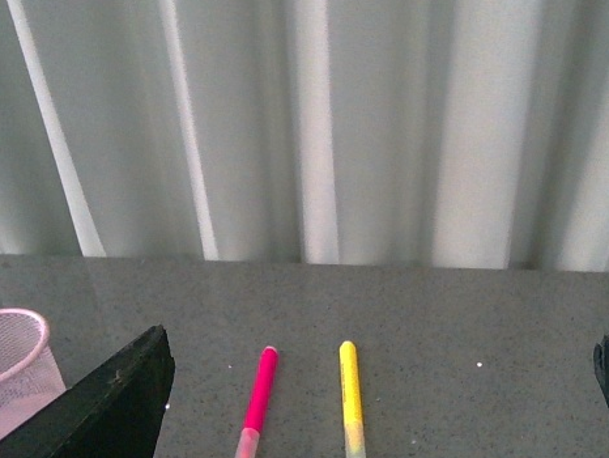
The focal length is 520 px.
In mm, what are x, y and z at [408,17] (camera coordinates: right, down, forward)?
(105, -213, 518)

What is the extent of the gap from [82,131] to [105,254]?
171 mm

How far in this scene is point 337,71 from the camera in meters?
0.512

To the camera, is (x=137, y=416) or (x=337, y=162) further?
(x=337, y=162)

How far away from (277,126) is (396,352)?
11.33 inches

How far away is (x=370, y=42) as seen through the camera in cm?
51.1

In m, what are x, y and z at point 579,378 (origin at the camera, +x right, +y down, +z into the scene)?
(0.253, 0.138, 0.463)

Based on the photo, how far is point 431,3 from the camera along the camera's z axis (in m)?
0.512

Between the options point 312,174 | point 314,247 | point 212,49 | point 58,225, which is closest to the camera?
point 212,49

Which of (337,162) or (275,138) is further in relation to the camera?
(275,138)

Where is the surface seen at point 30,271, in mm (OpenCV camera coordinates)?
(-343, 53, 669)

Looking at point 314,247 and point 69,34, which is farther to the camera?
point 314,247

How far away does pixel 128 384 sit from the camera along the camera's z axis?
0.084 meters

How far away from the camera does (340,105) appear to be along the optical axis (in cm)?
53.1

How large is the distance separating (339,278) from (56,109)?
0.367 m

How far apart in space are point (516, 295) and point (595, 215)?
0.128m

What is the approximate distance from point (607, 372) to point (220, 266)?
23.28 inches

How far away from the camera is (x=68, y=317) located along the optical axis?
0.587m

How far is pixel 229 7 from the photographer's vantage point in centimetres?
52.4

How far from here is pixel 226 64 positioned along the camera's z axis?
55.0 cm

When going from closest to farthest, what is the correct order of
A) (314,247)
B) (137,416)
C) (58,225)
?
(137,416)
(314,247)
(58,225)

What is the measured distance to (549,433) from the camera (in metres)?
0.414

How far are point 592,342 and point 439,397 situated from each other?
0.591ft
